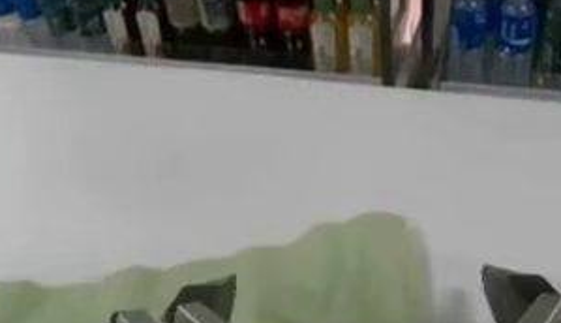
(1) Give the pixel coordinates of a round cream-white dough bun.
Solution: I don't see any round cream-white dough bun in this image.
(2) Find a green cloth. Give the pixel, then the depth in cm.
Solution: (x=288, y=278), 23 centimetres
